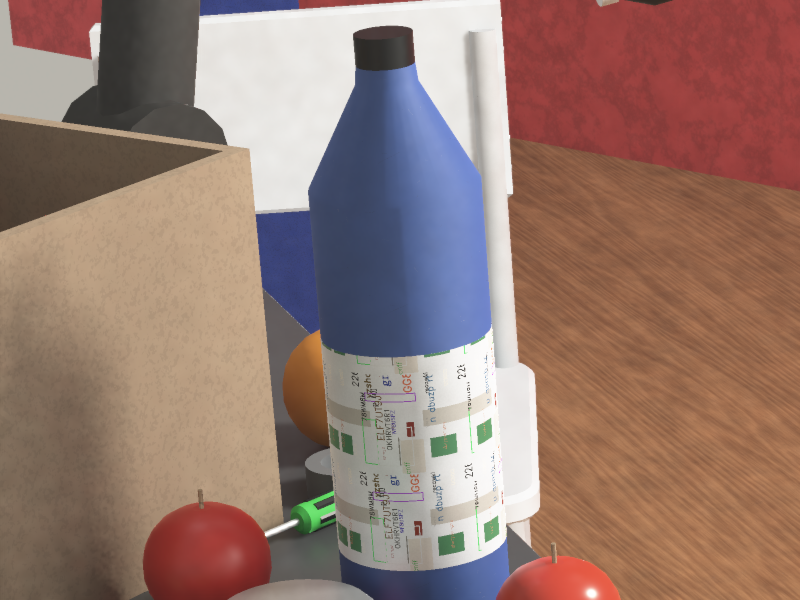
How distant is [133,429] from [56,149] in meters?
0.208

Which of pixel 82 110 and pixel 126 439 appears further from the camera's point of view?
pixel 82 110

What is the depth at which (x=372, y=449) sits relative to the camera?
169.5 centimetres

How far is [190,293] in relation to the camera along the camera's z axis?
1.813 metres

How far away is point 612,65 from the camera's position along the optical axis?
19.637 feet

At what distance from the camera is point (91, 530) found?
70.00 inches

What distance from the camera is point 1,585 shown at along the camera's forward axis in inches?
68.15

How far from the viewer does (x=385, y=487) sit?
1.699 meters

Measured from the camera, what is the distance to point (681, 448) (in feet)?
14.982

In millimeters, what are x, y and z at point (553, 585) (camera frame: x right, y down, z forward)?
(75, 139, 1637)

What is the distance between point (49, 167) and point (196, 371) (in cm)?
17.8

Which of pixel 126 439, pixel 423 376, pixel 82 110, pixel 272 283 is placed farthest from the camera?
pixel 272 283

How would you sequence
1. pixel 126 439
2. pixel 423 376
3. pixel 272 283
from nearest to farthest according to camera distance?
pixel 423 376 → pixel 126 439 → pixel 272 283

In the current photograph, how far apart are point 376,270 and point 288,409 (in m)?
0.348

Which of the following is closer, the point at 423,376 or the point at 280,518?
the point at 423,376

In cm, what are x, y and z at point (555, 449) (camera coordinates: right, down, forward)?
(21.3, 20.5, 460.0)

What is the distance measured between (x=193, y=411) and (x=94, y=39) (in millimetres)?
1641

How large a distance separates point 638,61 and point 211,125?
3.781 metres

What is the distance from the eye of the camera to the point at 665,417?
4.691 m

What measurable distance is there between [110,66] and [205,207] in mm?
411

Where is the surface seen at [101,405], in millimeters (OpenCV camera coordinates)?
(-158, 56, 1771)

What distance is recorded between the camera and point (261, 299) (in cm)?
185.9

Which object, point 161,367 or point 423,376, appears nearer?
point 423,376
